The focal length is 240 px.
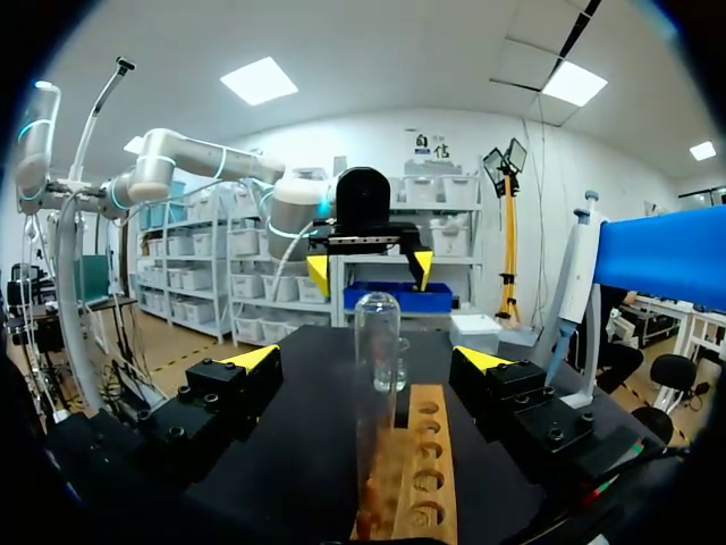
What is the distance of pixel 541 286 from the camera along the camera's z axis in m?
2.016

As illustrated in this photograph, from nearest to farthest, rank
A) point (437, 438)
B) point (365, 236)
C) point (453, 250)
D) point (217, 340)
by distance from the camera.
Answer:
1. point (437, 438)
2. point (365, 236)
3. point (453, 250)
4. point (217, 340)

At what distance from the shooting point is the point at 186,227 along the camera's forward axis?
2613mm

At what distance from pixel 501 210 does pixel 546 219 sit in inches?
22.74

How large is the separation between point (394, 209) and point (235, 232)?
4.842ft

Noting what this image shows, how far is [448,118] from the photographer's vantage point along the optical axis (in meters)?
2.167

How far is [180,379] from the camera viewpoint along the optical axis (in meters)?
1.302

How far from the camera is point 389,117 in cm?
228.8

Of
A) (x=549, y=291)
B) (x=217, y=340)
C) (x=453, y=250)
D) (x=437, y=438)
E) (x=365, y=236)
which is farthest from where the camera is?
(x=217, y=340)

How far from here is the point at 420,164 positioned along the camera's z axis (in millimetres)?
2250

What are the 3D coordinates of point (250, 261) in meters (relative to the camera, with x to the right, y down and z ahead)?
(-1.388, -0.040, 2.591)

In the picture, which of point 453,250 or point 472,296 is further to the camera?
point 472,296

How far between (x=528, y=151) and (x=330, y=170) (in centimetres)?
222.6

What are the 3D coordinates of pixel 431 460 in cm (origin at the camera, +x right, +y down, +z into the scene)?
(4.5, 13.7, 12.2)

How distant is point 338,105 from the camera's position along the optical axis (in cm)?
222.7

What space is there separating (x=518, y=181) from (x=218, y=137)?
12.735 feet

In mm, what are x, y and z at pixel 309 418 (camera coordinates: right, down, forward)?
(-82, 216, 280)

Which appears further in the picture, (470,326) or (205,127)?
(205,127)

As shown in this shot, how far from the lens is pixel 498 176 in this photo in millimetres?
1754

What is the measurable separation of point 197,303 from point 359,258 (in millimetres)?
2151

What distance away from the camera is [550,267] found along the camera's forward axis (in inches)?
78.60

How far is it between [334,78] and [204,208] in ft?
6.294

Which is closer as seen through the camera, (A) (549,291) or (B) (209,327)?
(A) (549,291)
